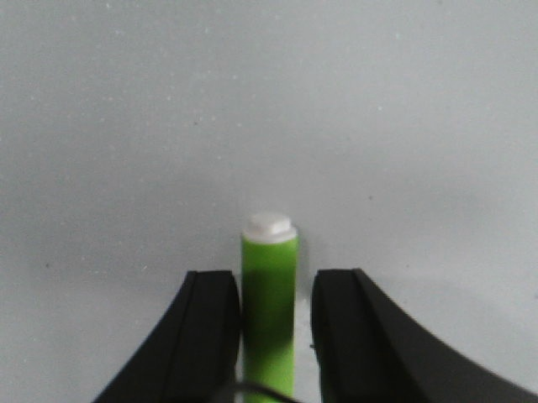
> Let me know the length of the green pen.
5.1 cm
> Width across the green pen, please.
1.4 cm
